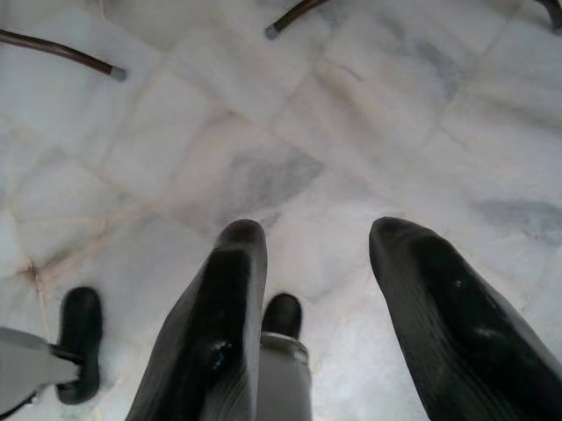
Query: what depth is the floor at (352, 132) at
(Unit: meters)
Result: I'd estimate 0.729m.
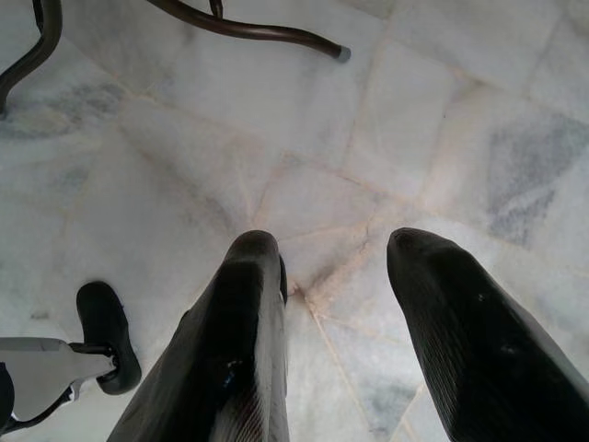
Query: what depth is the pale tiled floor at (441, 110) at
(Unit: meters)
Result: I'd estimate 0.667m.
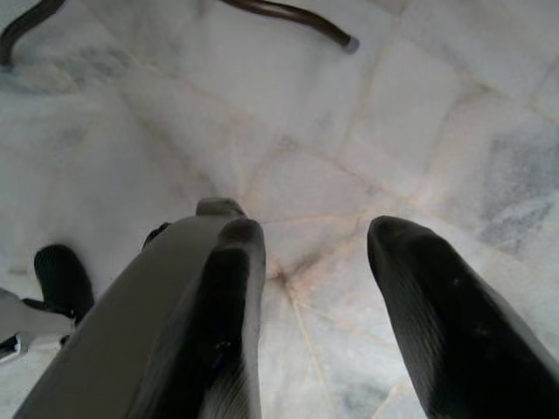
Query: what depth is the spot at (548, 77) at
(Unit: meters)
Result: I'd estimate 0.634m.
